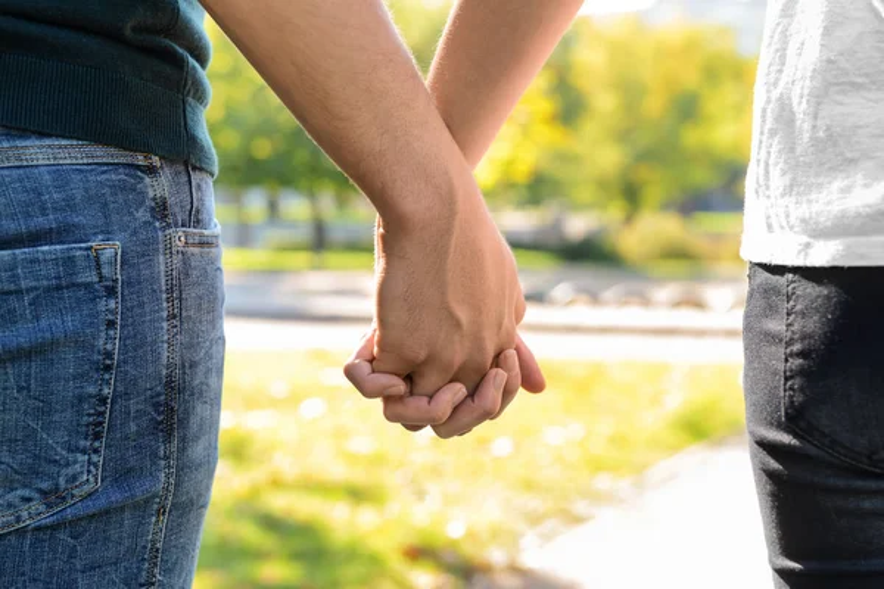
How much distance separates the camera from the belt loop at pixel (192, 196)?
Roughly 113.0 cm.
